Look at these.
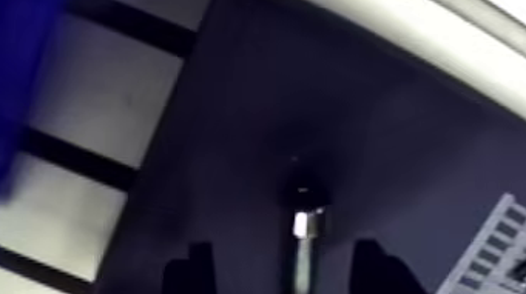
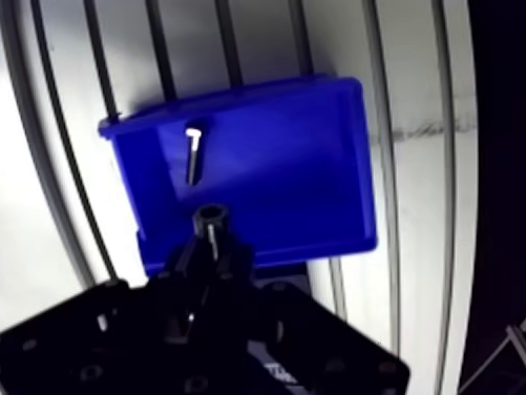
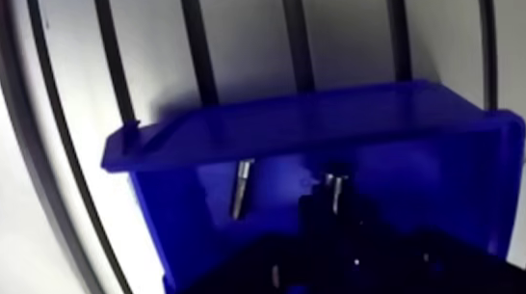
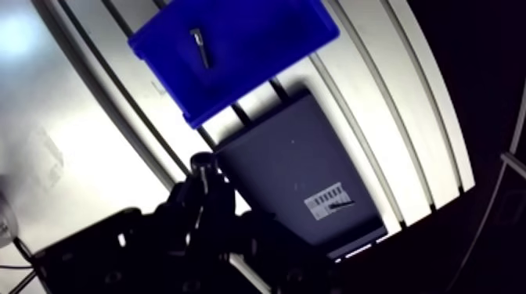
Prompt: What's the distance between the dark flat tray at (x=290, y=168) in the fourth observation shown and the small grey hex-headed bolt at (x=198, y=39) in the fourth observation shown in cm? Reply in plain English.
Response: A string stretched from the dark flat tray at (x=290, y=168) in the fourth observation shown to the small grey hex-headed bolt at (x=198, y=39) in the fourth observation shown would measure 17.6 cm.

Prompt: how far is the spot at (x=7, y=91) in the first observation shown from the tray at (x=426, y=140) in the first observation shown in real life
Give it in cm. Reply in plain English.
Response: The distance from the tray at (x=426, y=140) in the first observation shown to the spot at (x=7, y=91) in the first observation shown is 12.6 cm.

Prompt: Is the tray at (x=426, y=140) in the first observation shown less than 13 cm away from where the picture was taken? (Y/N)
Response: N

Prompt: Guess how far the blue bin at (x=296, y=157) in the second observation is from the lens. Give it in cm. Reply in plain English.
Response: The blue bin at (x=296, y=157) in the second observation lies at roughly 29.2 cm from the camera.

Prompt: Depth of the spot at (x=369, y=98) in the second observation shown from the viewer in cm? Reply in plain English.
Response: The spot at (x=369, y=98) in the second observation shown is at a depth of 27.4 cm.

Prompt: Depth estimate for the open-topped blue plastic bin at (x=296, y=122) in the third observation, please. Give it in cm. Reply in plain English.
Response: The camera's distance to the open-topped blue plastic bin at (x=296, y=122) in the third observation comes out to 13.8 cm.

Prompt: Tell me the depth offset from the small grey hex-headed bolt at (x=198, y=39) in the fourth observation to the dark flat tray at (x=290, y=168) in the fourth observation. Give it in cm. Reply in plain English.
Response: How much farther the dark flat tray at (x=290, y=168) in the fourth observation is than the small grey hex-headed bolt at (x=198, y=39) in the fourth observation from the camera: 6.3 cm.

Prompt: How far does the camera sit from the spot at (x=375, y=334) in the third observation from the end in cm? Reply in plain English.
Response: The depth of the spot at (x=375, y=334) in the third observation from the end is 35.4 cm.

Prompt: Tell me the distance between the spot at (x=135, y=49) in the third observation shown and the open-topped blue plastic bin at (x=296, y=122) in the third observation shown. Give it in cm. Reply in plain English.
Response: The segment joining the spot at (x=135, y=49) in the third observation shown and the open-topped blue plastic bin at (x=296, y=122) in the third observation shown has a length of 10.2 cm.

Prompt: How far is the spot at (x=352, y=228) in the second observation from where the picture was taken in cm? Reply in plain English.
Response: Judging by eye, the spot at (x=352, y=228) in the second observation is 24.9 cm from the camera.

